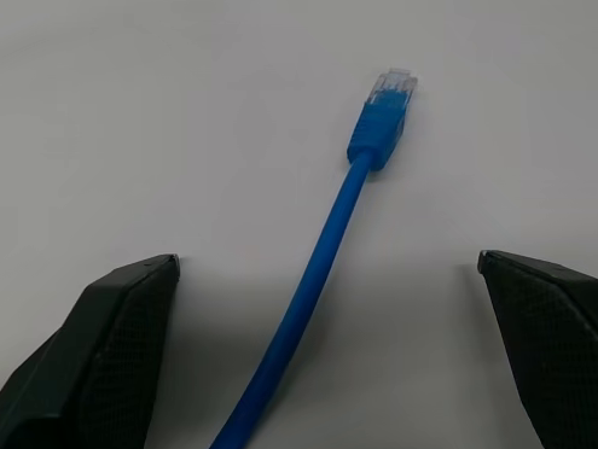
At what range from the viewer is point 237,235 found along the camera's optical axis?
4.32 inches

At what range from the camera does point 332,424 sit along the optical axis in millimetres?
92

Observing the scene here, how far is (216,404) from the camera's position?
8.9cm

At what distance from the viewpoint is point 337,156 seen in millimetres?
129

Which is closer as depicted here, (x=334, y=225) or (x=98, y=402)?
(x=98, y=402)

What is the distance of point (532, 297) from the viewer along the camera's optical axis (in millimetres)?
82

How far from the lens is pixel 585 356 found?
6.8cm

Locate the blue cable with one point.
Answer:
(319, 275)

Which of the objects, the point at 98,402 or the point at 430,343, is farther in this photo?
the point at 430,343

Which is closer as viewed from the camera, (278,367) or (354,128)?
(278,367)

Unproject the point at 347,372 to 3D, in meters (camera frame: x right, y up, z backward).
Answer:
(0.010, -0.030, -0.097)

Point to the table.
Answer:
(85, 81)

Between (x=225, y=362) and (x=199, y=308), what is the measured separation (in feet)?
0.04

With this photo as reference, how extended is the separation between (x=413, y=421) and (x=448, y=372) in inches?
0.53

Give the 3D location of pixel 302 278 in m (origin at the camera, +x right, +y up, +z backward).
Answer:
(0.001, -0.011, -0.099)

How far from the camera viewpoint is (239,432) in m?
0.09

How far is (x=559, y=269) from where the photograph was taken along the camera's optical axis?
0.08 metres

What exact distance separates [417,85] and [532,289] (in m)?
0.09
